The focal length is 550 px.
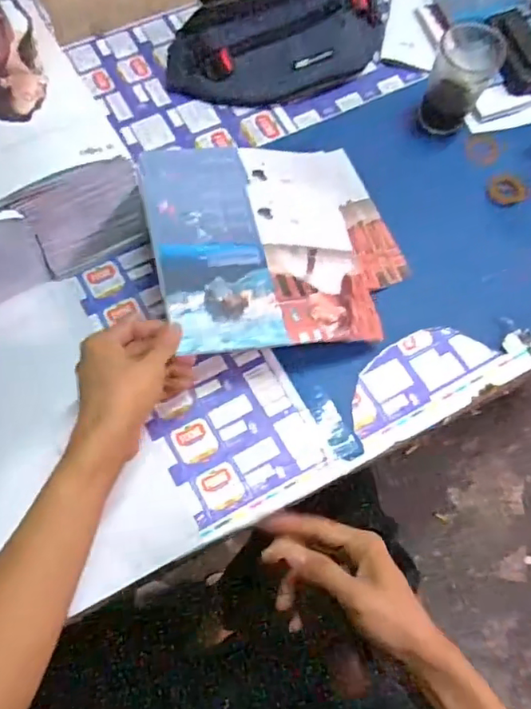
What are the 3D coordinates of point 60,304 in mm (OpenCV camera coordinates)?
(-201, -49, 531)

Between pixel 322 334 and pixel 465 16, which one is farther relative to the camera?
pixel 465 16

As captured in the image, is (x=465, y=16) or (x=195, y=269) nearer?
(x=195, y=269)

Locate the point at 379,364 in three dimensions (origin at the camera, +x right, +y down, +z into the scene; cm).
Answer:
(11.1, 1.2, 55.3)

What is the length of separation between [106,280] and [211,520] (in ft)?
0.863

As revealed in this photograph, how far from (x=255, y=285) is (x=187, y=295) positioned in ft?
0.210

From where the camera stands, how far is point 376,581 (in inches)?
15.29

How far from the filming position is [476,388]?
545mm

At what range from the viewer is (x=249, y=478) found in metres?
0.493

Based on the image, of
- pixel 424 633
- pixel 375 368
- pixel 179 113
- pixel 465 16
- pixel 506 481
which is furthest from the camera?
pixel 506 481

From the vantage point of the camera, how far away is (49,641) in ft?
1.109

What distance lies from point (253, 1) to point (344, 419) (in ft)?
1.517

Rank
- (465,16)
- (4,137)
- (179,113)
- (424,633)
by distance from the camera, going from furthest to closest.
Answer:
(465,16)
(179,113)
(4,137)
(424,633)

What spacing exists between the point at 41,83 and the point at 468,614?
52.65 inches

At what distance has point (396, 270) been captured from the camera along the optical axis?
600 millimetres

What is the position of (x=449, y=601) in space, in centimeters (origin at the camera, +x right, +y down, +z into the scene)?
(43.8, 59.3, 130.6)

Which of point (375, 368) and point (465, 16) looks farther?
point (465, 16)

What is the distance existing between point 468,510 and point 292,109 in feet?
3.259

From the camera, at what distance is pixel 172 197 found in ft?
1.723

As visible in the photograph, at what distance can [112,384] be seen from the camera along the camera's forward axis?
37.8cm

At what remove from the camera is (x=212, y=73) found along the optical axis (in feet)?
2.153

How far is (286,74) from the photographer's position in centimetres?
67.7

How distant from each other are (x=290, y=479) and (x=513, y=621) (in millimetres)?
1052
